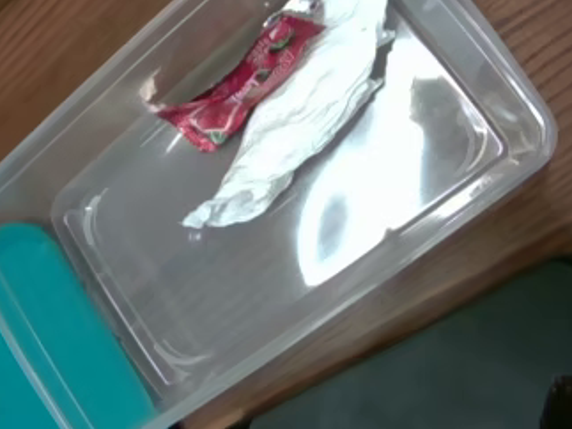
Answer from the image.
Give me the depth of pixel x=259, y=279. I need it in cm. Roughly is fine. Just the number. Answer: 41
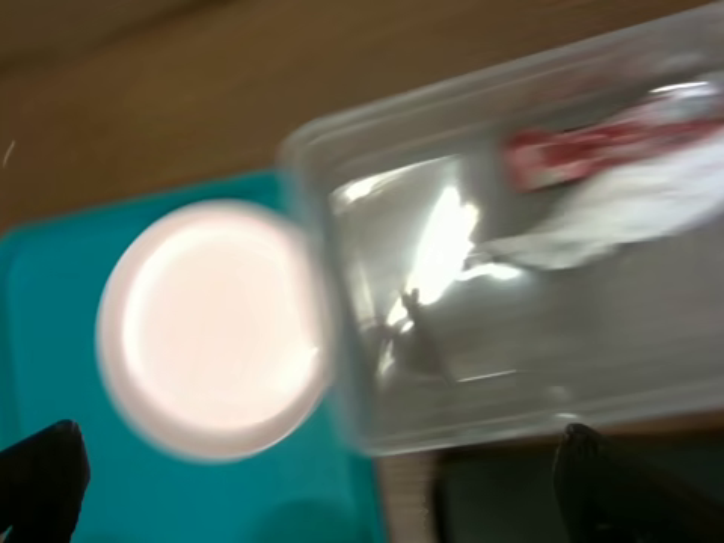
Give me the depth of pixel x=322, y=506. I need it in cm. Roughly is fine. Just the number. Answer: 35
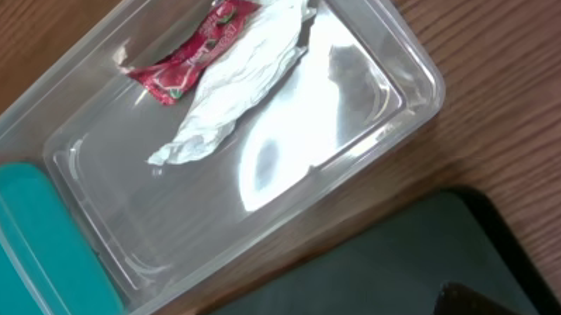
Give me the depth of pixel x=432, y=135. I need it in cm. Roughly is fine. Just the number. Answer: 38
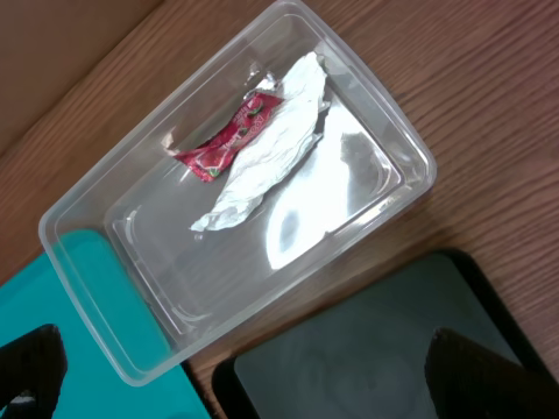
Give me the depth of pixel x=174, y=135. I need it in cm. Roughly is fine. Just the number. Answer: 38
